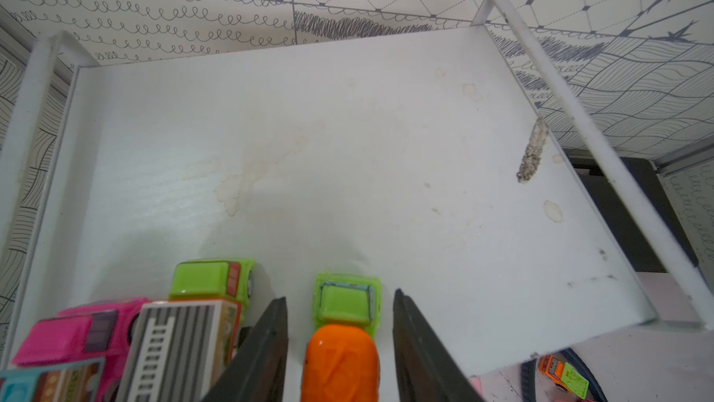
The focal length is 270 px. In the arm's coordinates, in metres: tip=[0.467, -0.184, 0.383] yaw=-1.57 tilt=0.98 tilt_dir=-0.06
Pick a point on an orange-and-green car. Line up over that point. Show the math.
Orange-and-green car: pixel (342, 358)
Spot straight below the gripper: (340, 313)
Offset right in the picture ≈ 0.000 m
Offset up in the picture ≈ -0.012 m
Picture right, in the arm's axes = (cos(yaw), sin(yaw)) = (cos(-1.57), sin(-1.57)) = (0.001, -1.000)
Picture up, in the arm's axes = (-sin(yaw), cos(yaw)) = (1.000, 0.001)
Move = offset right × picture right + offset up × picture up = 0.000 × (0.001, -1.000) + (-0.012) × (1.000, 0.001) = (-0.012, 0.000) m
New position = tip + move = (0.467, -0.184) + (-0.012, 0.000) = (0.455, -0.184) m
Distance to move = √((-0.012)² + 0.000²) = 0.012 m
Lined up to begin with (within 0.02 m)? 0.012 < 0.02, so yes
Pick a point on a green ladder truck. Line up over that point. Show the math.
Green ladder truck: pixel (210, 280)
Spot straight below the gripper: (340, 313)
Offset right in the picture ≈ -0.048 m
Offset up in the picture ≈ 0.010 m
Picture right, in the arm's axes = (cos(yaw), sin(yaw)) = (cos(-1.57), sin(-1.57)) = (0.001, -1.000)
Picture up, in the arm's axes = (-sin(yaw), cos(yaw)) = (1.000, 0.001)
Move = offset right × picture right + offset up × picture up = -0.048 × (0.001, -1.000) + 0.010 × (1.000, 0.001) = (0.010, 0.048) m
New position = tip + move = (0.467, -0.184) + (0.010, 0.048) = (0.477, -0.136) m
Distance to move = √(0.010² + 0.048²) = 0.049 m
Lined up to begin with (within 0.02 m)? 0.049 ≥ 0.02, so no
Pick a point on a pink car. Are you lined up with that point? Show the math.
Pink car: pixel (78, 330)
Spot straight below the gripper: (340, 313)
Offset right in the picture ≈ -0.089 m
Offset up in the picture ≈ -0.005 m
Picture right, in the arm's axes = (cos(yaw), sin(yaw)) = (cos(-1.57), sin(-1.57)) = (0.001, -1.000)
Picture up, in the arm's axes = (-sin(yaw), cos(yaw)) = (1.000, 0.001)
Move = offset right × picture right + offset up × picture up = -0.089 × (0.001, -1.000) + (-0.005) × (1.000, 0.001) = (-0.005, 0.089) m
New position = tip + move = (0.467, -0.184) + (-0.005, 0.089) = (0.462, -0.095) m
Distance to move = √((-0.005)² + 0.089²) = 0.089 m
Lined up (within 0.02 m)? 0.089 ≥ 0.02, so no
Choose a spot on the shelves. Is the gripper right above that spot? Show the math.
Shelves: pixel (336, 137)
Spot straight below the gripper: (340, 313)
Offset right in the picture ≈ 0.000 m
Offset up in the picture ≈ 0.088 m
Picture right, in the arm's axes = (cos(yaw), sin(yaw)) = (cos(-1.57), sin(-1.57)) = (0.001, -1.000)
Picture up, in the arm's axes = (-sin(yaw), cos(yaw)) = (1.000, 0.001)
Move = offset right × picture right + offset up × picture up = 0.000 × (0.001, -1.000) + 0.088 × (1.000, 0.001) = (0.088, 0.000) m
New position = tip + move = (0.467, -0.184) + (0.088, 0.000) = (0.555, -0.184) m
Distance to move = √(0.088² + 0.000²) = 0.088 m
Lined up (within 0.02 m)? 0.088 ≥ 0.02, so no
